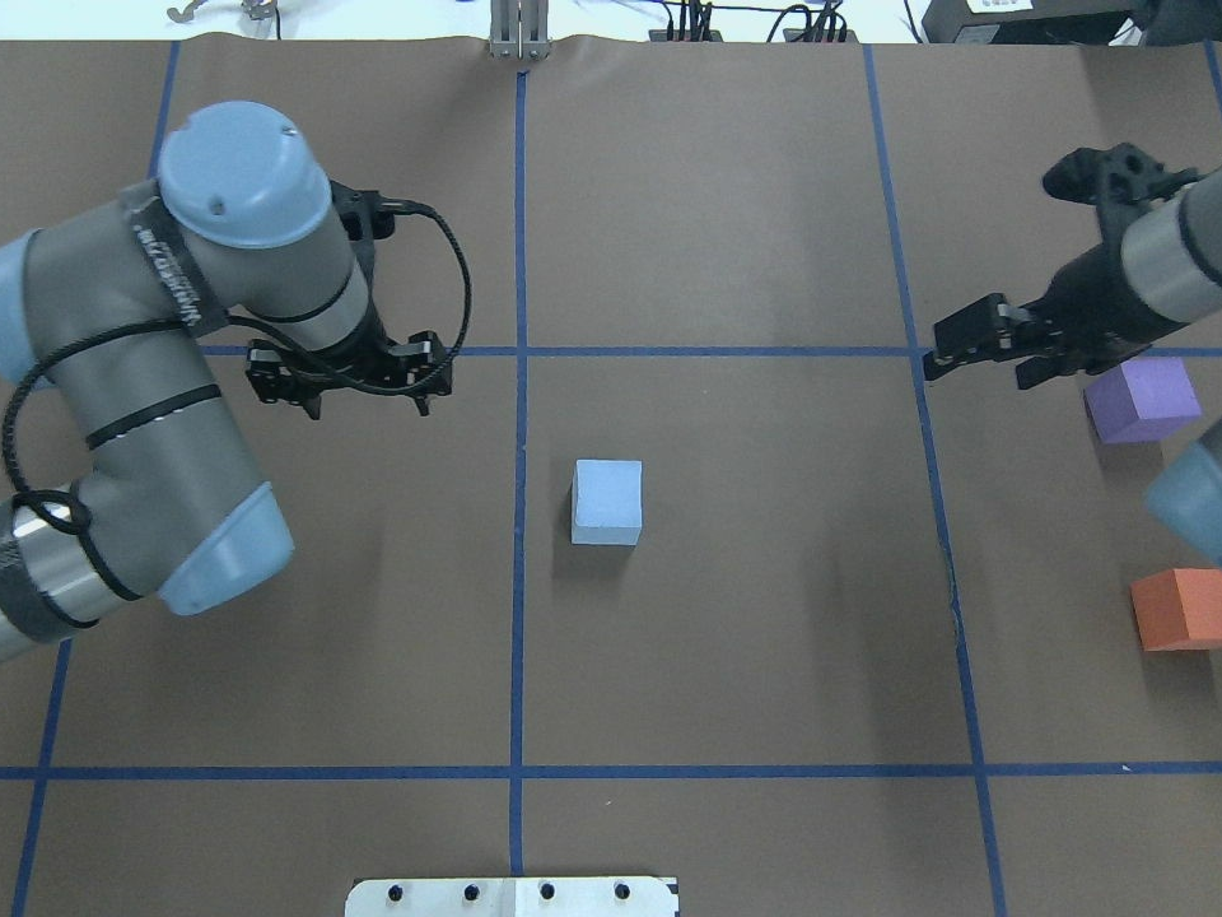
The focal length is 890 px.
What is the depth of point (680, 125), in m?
1.00
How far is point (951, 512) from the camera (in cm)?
84.6
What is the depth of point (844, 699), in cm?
78.7
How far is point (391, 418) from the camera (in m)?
0.87
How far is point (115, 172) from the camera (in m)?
0.97
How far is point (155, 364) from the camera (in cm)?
46.4
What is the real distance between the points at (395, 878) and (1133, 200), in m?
1.02
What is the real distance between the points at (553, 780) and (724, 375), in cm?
41.8
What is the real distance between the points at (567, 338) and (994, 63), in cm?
61.7
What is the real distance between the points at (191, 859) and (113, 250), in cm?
52.0
